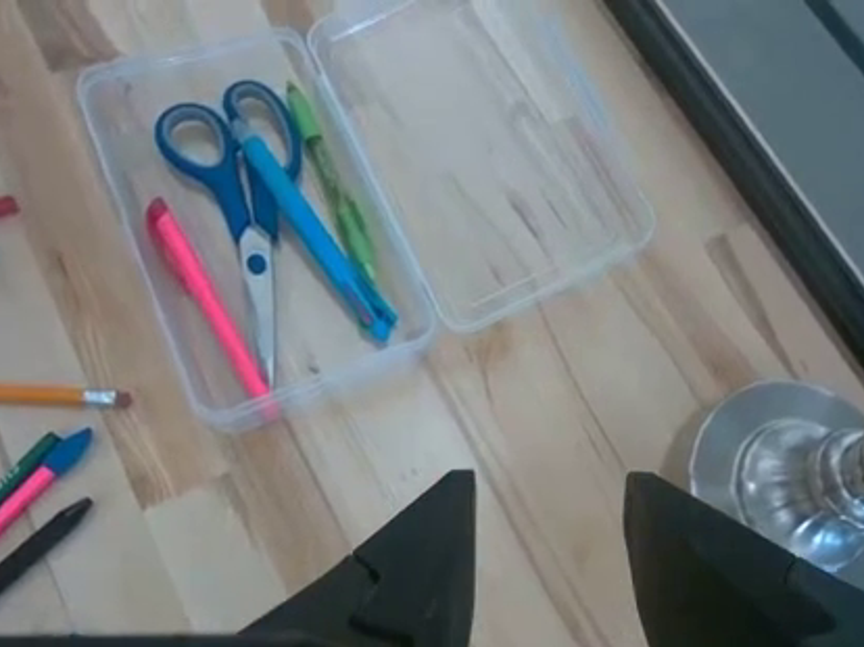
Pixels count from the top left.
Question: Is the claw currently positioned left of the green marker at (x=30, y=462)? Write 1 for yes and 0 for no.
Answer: 0

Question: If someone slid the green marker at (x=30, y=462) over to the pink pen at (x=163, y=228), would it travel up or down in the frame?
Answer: Up.

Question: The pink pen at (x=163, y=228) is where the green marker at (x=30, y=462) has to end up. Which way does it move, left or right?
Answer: Right.

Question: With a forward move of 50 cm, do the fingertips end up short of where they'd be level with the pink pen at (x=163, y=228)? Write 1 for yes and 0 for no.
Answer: 0

